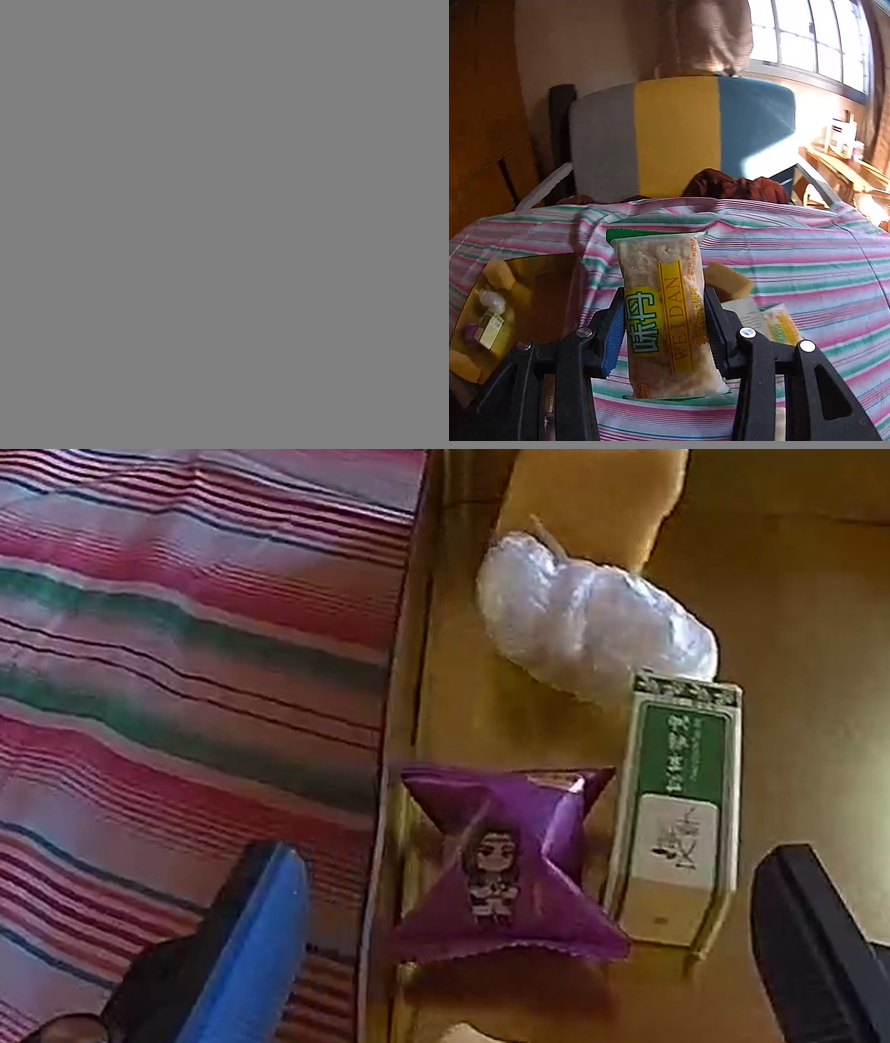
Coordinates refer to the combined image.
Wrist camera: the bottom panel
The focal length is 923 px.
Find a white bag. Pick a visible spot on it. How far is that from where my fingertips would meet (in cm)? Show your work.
Where the fingertips would meet: at (521, 855), depth ≈ 13.1 cm
White bag: at (591, 610), depth ≈ 27.0 cm
Ahead = object depth - fingertip depth = 27.0 - 13.1 = 13.9 cm
Right of the fingertips ≈ 2.1 cm
Down from the fingertips ≈ -3.6 cm
Straight-line distance = √(ahead² + right² + down²) = √(13.9² + 2.1² + (-3.6)²) = 14.5 cm
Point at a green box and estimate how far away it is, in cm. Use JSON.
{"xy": [682, 812], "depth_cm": 22.2}
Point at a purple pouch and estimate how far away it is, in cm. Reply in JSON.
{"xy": [502, 881], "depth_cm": 20.8}
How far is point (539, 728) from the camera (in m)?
0.28
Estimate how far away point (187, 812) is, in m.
0.25
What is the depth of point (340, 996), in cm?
21.7
